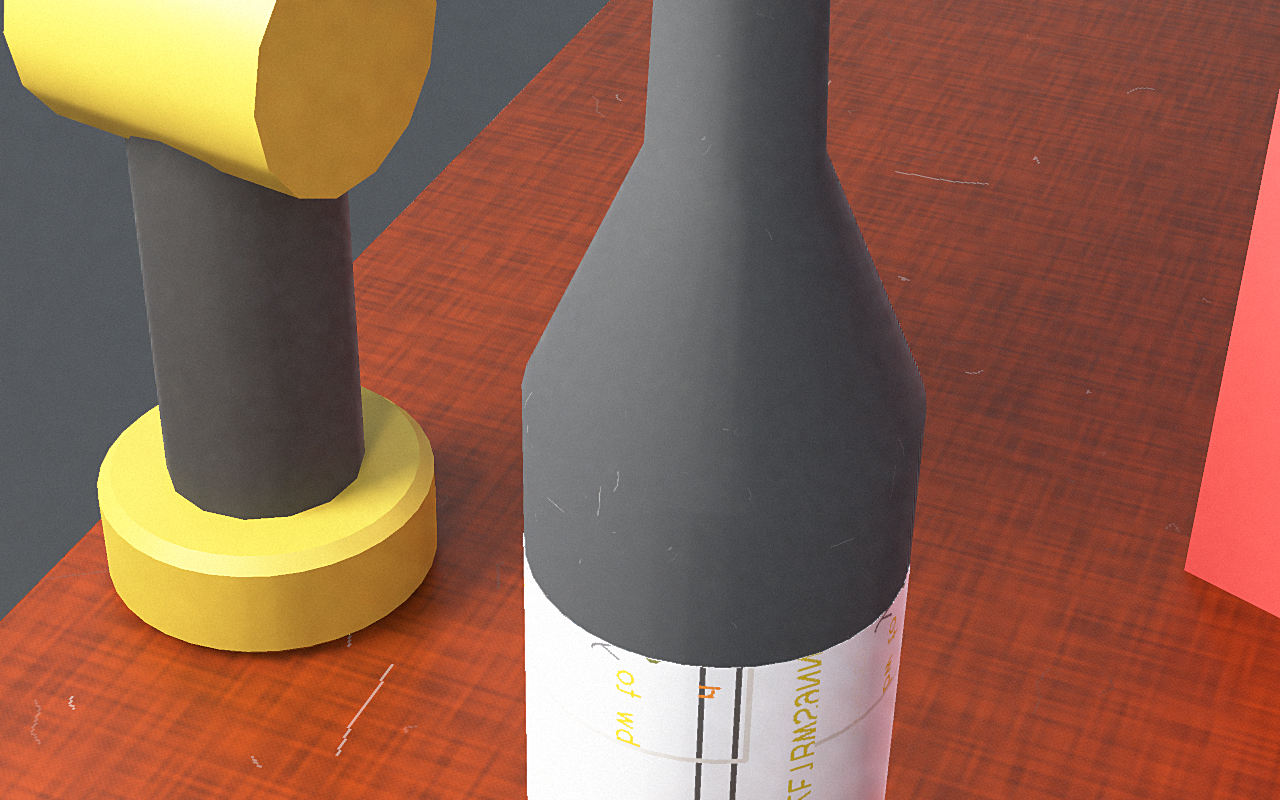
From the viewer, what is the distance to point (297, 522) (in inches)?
25.19

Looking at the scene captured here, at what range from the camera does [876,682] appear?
446 millimetres

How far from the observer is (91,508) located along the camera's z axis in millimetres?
2032

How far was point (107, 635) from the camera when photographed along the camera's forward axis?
0.653 metres

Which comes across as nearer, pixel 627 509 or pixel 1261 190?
pixel 627 509

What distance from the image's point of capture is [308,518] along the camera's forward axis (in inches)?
25.25

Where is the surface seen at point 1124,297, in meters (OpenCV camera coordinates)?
(0.169, -0.036, 0.806)

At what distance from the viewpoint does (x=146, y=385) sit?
2186 millimetres

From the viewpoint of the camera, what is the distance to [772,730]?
1.423 feet

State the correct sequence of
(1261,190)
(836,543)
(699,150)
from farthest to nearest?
(1261,190), (836,543), (699,150)

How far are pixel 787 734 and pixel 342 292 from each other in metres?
0.232

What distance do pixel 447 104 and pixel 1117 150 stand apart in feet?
5.983

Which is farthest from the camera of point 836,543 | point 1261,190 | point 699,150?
point 1261,190

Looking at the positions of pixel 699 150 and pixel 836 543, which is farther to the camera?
pixel 836 543

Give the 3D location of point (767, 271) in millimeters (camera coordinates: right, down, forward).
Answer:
(22, -22, 394)

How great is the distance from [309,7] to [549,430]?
17.4 centimetres

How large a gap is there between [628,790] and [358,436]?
232 mm

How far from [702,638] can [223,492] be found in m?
0.252

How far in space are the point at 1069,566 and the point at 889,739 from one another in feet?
0.747

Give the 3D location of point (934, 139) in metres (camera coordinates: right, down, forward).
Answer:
(0.115, -0.101, 0.897)

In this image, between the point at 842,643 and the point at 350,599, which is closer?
the point at 842,643

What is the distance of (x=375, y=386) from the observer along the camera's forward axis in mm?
755

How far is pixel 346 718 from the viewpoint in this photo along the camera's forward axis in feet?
2.056
